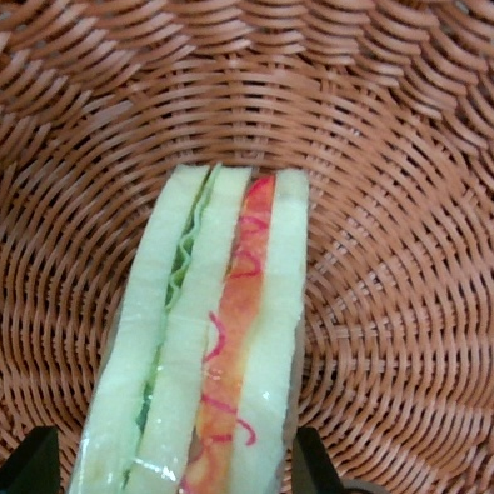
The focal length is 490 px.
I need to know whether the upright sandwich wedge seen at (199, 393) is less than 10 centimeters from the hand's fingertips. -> Yes
